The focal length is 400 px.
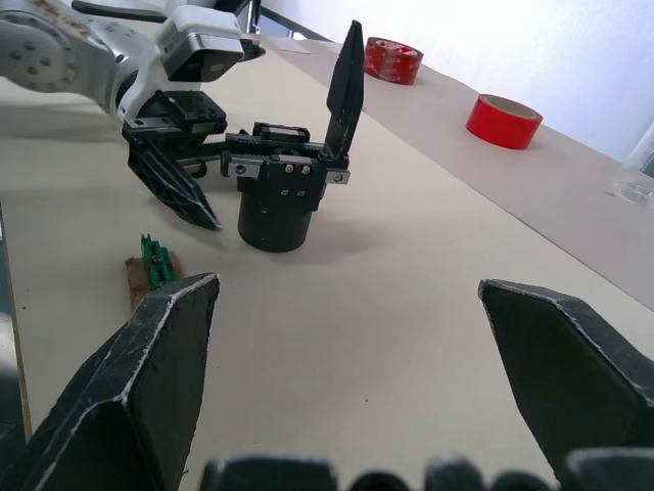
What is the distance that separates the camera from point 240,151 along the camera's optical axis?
22.7cm

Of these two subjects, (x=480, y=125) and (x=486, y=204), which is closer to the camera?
(x=486, y=204)

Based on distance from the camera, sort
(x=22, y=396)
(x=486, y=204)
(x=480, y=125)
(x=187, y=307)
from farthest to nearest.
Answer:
(x=480, y=125) > (x=486, y=204) > (x=22, y=396) > (x=187, y=307)

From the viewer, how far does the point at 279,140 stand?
0.24 meters

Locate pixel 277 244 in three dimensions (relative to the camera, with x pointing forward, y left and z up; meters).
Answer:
(0.252, 0.032, 0.003)

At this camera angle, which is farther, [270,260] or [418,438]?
[270,260]

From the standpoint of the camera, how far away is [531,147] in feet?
1.90

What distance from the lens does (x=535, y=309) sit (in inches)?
3.14

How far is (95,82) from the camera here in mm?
283

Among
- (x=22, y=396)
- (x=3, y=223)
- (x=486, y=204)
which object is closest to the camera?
(x=22, y=396)

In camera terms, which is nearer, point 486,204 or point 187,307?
point 187,307

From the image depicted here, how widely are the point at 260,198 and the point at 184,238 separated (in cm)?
5.5

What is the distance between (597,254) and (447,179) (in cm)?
15.2

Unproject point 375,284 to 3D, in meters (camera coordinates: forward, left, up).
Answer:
(0.253, -0.030, -0.022)

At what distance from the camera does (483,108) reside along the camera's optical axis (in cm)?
54.9

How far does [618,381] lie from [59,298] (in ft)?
0.71

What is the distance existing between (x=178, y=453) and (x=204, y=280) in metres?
0.04

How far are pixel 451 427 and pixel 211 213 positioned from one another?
0.574 ft

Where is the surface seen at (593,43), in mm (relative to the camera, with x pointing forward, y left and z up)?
(753, -507, 395)

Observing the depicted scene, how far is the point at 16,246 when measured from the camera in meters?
0.21

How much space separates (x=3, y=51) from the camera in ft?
0.84

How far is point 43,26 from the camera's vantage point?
25.7 centimetres

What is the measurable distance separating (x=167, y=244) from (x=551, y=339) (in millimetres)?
212
